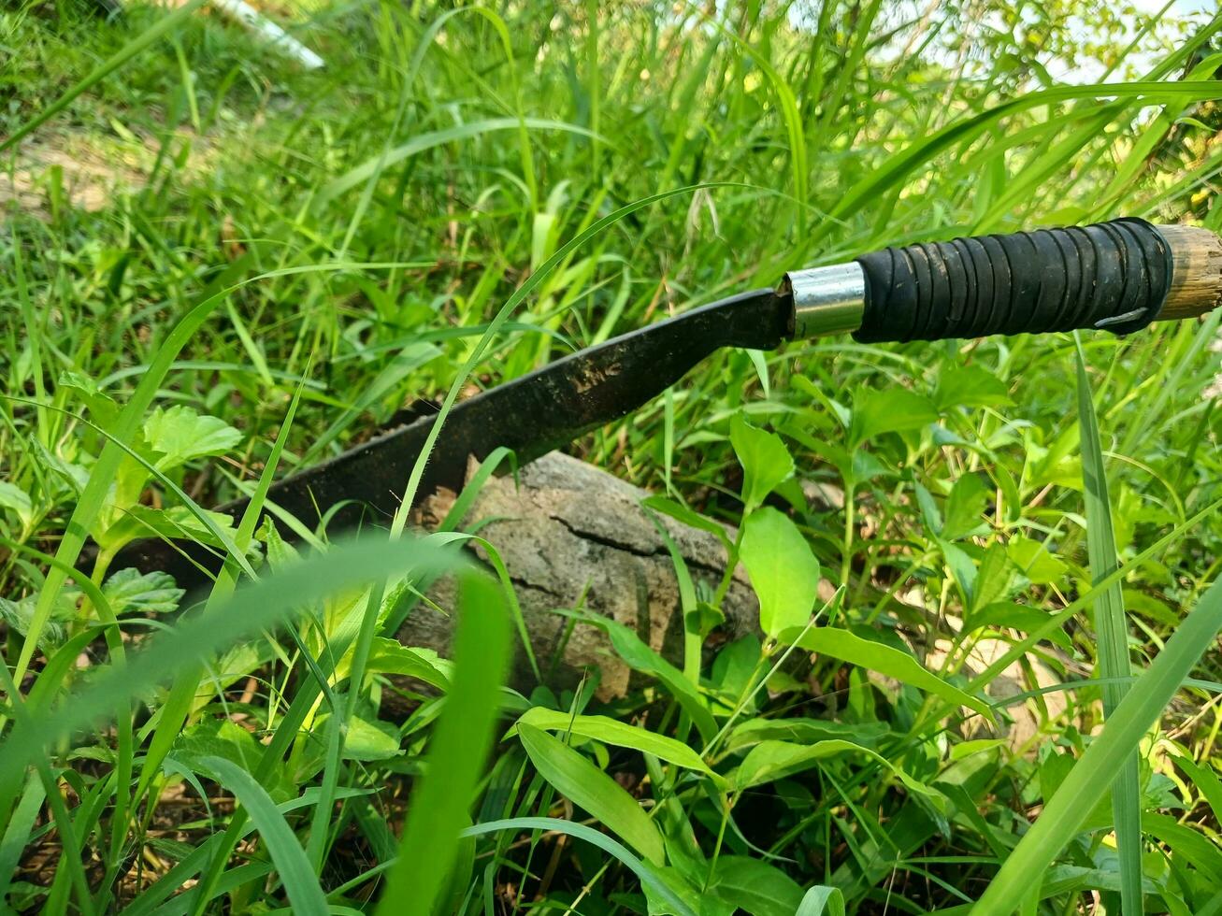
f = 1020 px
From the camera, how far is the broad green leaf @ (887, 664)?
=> Approx. 26.9 cm
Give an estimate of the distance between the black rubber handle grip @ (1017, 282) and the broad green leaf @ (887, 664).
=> Approx. 16.2 cm
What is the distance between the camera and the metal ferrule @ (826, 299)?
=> Approx. 35.5 cm
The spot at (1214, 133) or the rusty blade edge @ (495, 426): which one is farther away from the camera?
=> The spot at (1214, 133)
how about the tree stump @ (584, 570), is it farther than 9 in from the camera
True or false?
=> True
